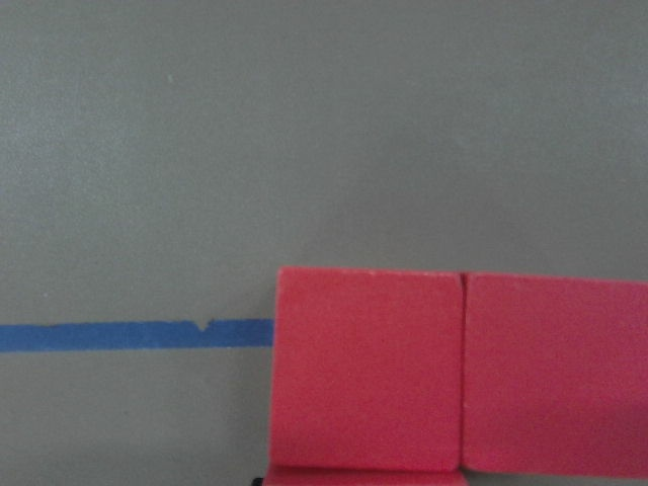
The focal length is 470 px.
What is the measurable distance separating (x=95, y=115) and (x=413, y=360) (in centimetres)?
14.6

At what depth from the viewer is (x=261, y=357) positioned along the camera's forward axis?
0.172 meters

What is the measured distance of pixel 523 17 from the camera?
179 millimetres

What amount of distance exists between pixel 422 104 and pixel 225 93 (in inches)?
2.94

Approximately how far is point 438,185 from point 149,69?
0.118 m

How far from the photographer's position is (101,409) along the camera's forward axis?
17.1 centimetres

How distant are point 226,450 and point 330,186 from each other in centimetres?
10.4

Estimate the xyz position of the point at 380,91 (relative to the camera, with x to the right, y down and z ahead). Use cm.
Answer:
(2.1, -5.8, 17.8)

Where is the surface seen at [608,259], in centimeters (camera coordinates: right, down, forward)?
(10.5, 0.5, 17.4)

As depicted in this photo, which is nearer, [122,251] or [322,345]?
[322,345]

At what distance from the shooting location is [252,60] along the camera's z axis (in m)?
0.178

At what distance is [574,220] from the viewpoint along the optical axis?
0.175 meters

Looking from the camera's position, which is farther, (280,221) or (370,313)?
(280,221)

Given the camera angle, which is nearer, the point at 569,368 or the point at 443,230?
the point at 569,368

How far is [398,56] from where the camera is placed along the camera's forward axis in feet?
0.585

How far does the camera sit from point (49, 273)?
0.174m

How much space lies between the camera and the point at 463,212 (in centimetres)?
17.5

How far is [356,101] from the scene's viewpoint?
177 millimetres

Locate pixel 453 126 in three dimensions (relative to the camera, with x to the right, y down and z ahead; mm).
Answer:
(48, -45, 177)

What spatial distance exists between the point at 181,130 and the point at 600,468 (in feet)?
0.562

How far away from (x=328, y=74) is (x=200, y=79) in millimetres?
48
